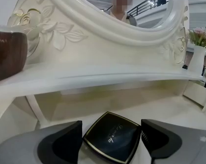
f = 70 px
Input: How far does the camera sit from the shelf near column 99, row 79 in centimeters? Reply in plain English.
Output: I'd estimate 8.0 cm.
Input: Tell me which of the black square compact near column 112, row 138 and the spot at pixel column 91, row 51 is more distant from the lens. Reply in plain English.
Output: Probably the spot at pixel column 91, row 51.
Input: Checking: how far is the spot at pixel column 169, row 33 from my camera right now in centimeters? Reply in plain English.
Output: 17.3 cm, roughly.
Input: Distance from camera: which is greater, the spot at pixel column 111, row 134 or the spot at pixel column 73, row 116? Reply in plain English.
Output: The spot at pixel column 73, row 116 sits farther back.
Input: Work out how far the spot at pixel column 126, row 61 is from the camera's viewpoint. Answer in centimeters. Reply in plain English.
Output: It's roughly 19.9 cm from the lens.
Input: Could you check which is nearer to the camera, the spot at pixel column 49, row 46 or the spot at pixel column 105, row 142? Reply in plain English.
Output: The spot at pixel column 105, row 142 is closer to the camera.
Input: Roughly how far is the black square compact near column 112, row 138 from the spot at pixel column 111, row 134 in the actual scene in centimeters? Reply in plain English.
Output: approx 1.0 cm
